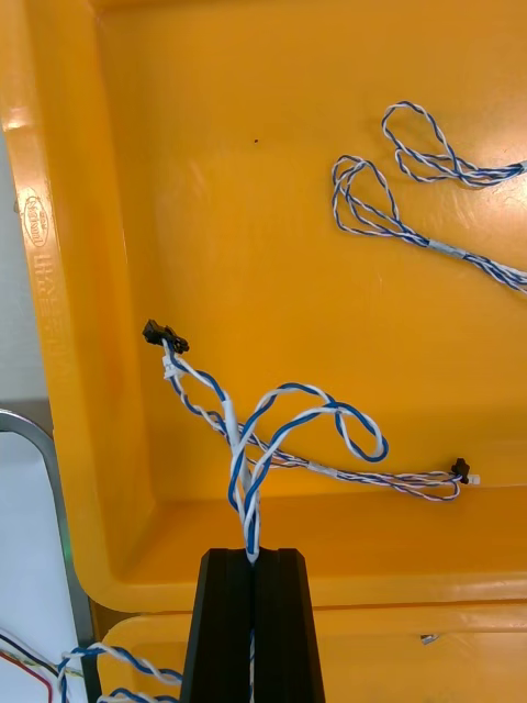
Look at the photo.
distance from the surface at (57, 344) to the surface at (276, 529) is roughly 14.7 cm
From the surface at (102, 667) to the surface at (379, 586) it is 14.1 cm.
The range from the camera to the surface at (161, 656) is 24.4 cm.
